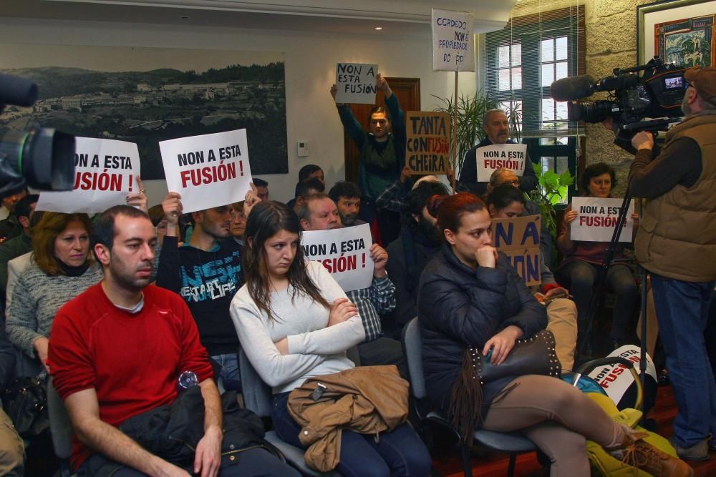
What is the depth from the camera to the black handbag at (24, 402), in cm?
296.1
